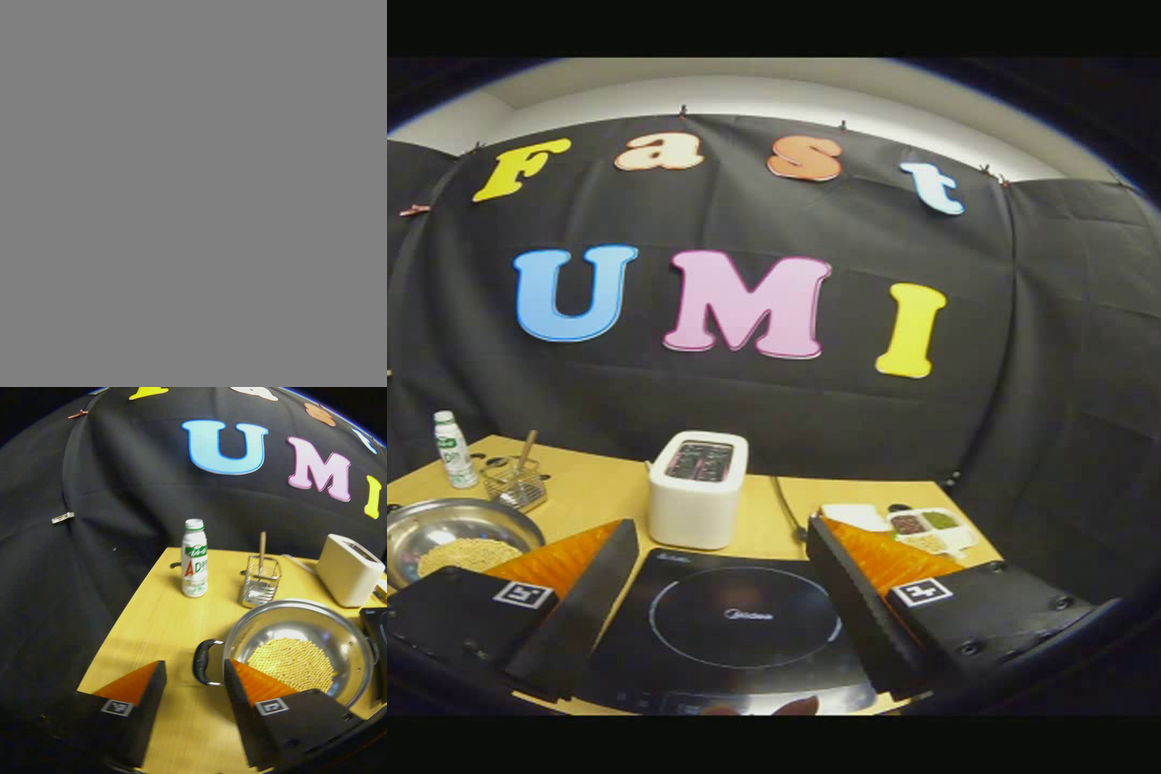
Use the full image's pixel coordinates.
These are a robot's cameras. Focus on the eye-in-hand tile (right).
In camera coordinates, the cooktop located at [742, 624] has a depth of 239 mm.
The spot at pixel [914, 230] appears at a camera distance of 661 mm.
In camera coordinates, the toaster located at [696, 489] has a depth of 366 mm.
